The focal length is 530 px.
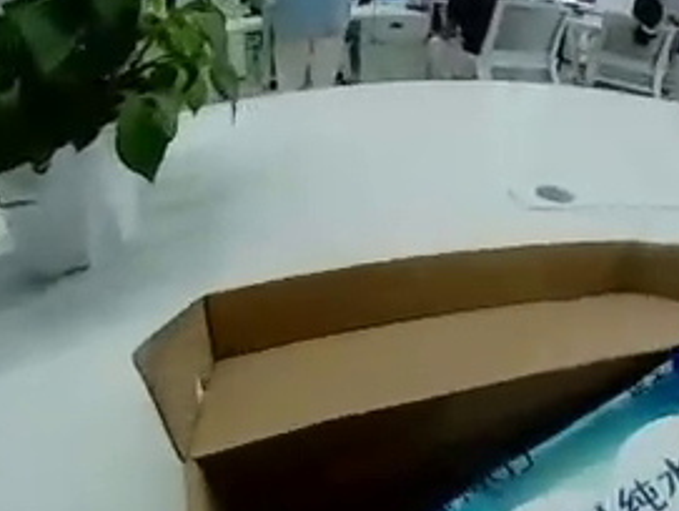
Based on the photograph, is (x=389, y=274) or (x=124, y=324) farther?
(x=124, y=324)

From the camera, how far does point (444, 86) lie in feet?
3.209

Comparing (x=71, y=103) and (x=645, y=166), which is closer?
(x=71, y=103)

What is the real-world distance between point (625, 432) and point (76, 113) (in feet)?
1.411

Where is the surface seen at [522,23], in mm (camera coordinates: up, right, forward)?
(1197, 783, 2326)

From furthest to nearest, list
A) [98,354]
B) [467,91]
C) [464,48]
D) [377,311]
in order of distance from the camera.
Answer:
[464,48]
[467,91]
[98,354]
[377,311]

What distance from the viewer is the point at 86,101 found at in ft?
1.264

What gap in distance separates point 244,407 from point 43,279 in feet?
1.279

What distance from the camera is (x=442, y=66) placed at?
2769 mm

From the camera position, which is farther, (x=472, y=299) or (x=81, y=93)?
(x=81, y=93)

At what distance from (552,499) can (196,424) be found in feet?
0.450

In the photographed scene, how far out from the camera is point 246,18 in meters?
3.008

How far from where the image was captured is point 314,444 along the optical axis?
0.551 ft

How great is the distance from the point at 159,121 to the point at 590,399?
1.179ft

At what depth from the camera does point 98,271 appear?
1.552 feet

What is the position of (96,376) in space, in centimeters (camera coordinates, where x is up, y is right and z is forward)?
(-7.1, -17.4, 34.1)

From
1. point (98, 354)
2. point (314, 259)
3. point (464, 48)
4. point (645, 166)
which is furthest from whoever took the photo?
point (464, 48)

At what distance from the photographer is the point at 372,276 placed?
321 mm

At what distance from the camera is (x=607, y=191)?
54.6 centimetres

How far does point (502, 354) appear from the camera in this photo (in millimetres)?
212

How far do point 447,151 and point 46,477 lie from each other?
1.793ft

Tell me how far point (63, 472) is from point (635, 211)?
55.8 cm

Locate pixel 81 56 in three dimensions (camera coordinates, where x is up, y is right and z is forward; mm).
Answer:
(172, -204, 362)
